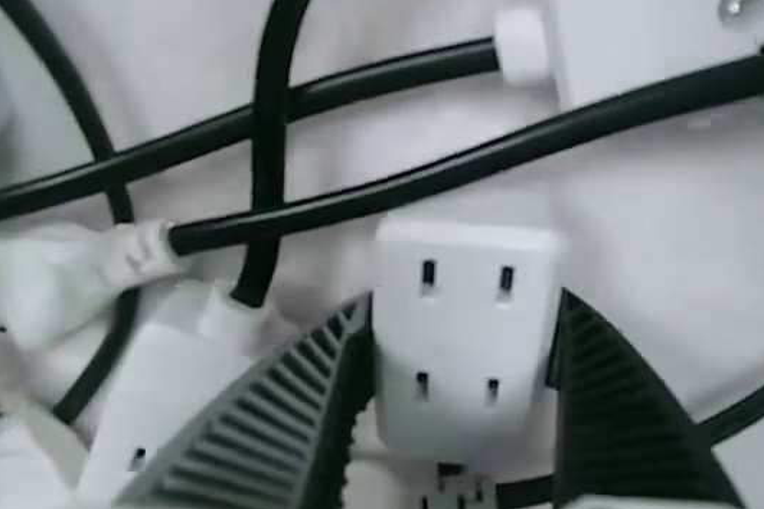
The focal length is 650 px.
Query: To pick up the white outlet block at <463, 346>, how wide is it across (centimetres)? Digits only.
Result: 2.8
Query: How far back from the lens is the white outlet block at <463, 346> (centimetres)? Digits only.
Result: 10.5
